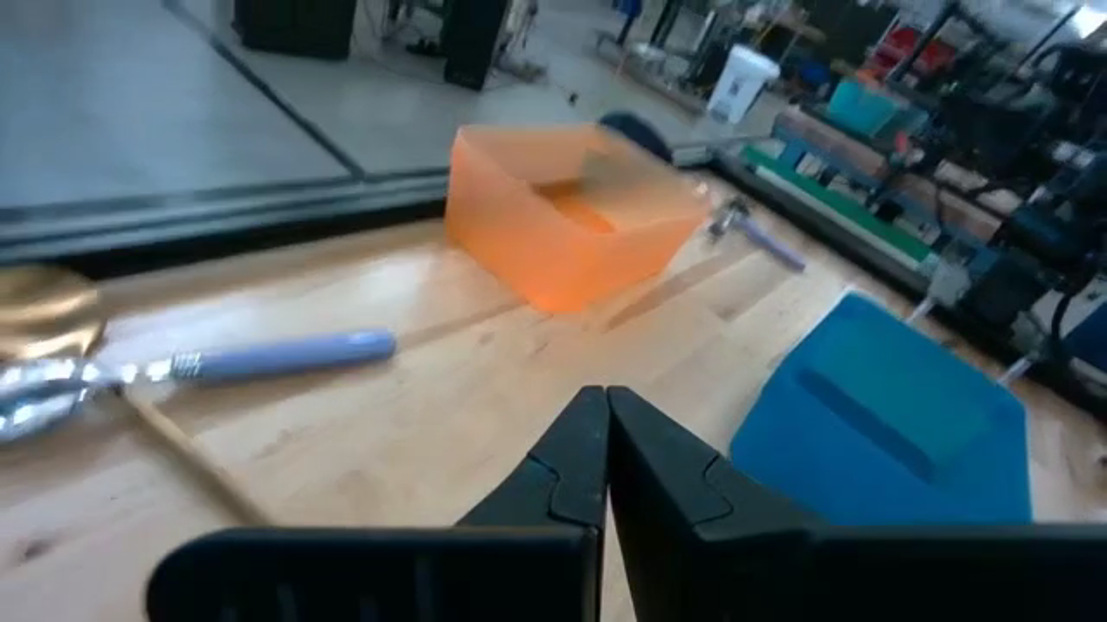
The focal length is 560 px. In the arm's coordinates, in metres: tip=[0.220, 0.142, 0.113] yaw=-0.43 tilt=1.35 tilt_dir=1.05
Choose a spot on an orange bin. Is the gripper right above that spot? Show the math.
Orange bin: at (563, 234)
Going straight down, the gripper lands: below the picture
Error right in the picture ≈ 0.017 m
Error up in the picture ≈ 0.221 m
Picture right, in the arm's axes = (cos(yaw), sin(yaw)) = (cos(-0.43), sin(-0.43)) = (0.909, -0.417)
Picture up, in the arm's axes = (-sin(yaw), cos(yaw)) = (0.417, 0.909)
Move = error right × picture right + error up × picture up = 0.017 × (0.909, -0.417) + 0.221 × (0.417, 0.909) = (0.108, 0.194) m
Target = tip + move = (0.220, 0.142) + (0.108, 0.194) = (0.328, 0.336) m
Length of the move = √(0.108² + 0.194²) = 0.222 m
Lined up (within 0.02 m)? 0.222 ≥ 0.02, so no
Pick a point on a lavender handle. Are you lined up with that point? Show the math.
Lavender handle: at (351, 348)
Going straight down, the gripper lands: below the picture
Error right in the picture ≈ -0.070 m
Error up in the picture ≈ 0.132 m
Picture right, in the arm's axes = (cos(yaw), sin(yaw)) = (cos(-0.43), sin(-0.43)) = (0.909, -0.417)
Picture up, in the arm's axes = (-sin(yaw), cos(yaw)) = (0.417, 0.909)
Move = error right × picture right + error up × picture up = -0.070 × (0.909, -0.417) + 0.132 × (0.417, 0.909) = (-0.009, 0.149) m
Target = tip + move = (0.220, 0.142) + (-0.009, 0.149) = (0.211, 0.291) m
Length of the move = √((-0.009)² + 0.149²) = 0.149 m
Lined up (within 0.02 m)? 0.149 ≥ 0.02, so no
